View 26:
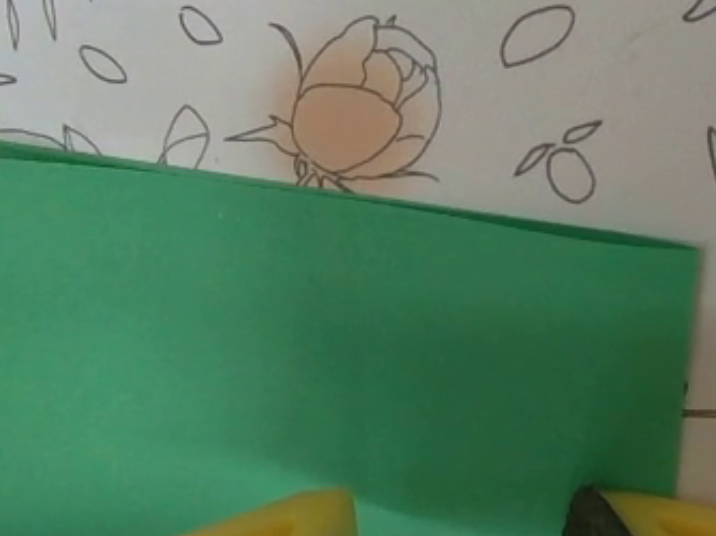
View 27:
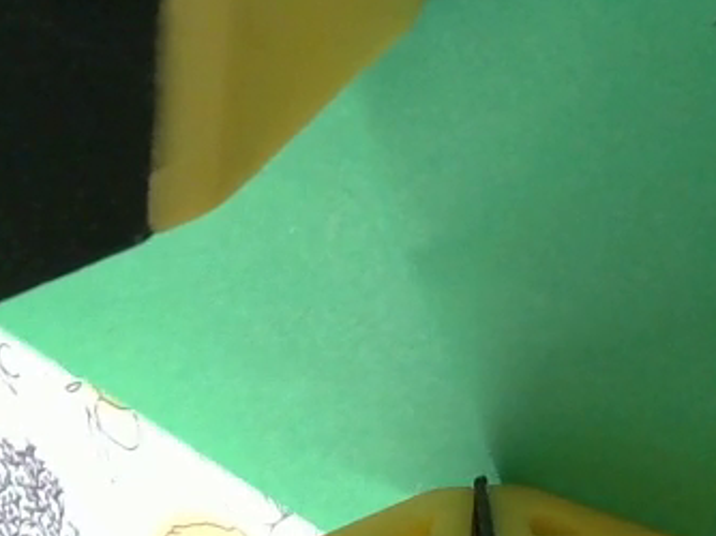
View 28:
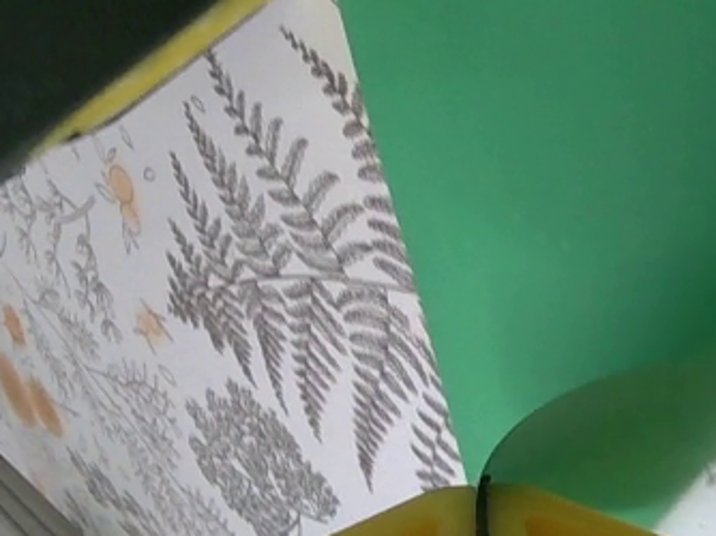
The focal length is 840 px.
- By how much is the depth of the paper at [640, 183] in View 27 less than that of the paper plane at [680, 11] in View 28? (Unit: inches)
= 0.8
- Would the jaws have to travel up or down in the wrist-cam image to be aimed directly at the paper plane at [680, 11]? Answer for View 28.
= up
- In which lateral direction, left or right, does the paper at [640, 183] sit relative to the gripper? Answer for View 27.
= right
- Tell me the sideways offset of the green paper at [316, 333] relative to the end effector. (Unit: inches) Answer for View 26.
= left by 0.8
